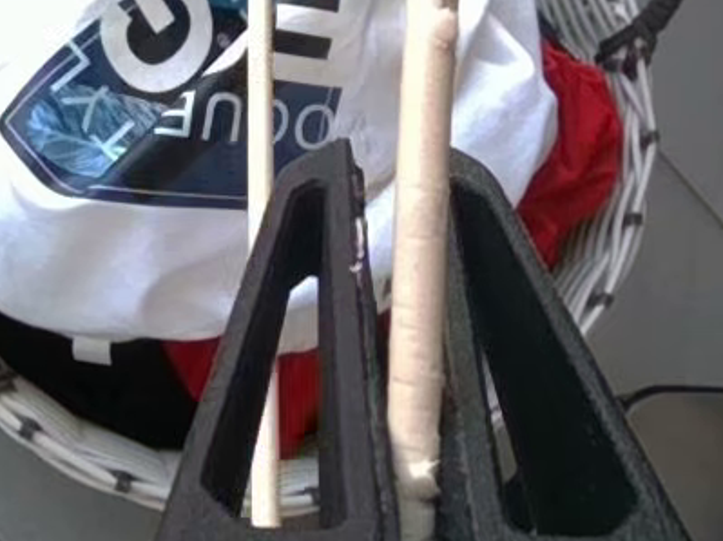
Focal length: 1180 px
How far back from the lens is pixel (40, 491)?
76.6 centimeters
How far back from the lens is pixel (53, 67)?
40.4 centimeters
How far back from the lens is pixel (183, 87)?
41.0 centimeters
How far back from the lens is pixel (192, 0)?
42.2 centimeters
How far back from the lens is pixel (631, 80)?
58.8 centimeters
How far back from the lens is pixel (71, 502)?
77.2 centimeters
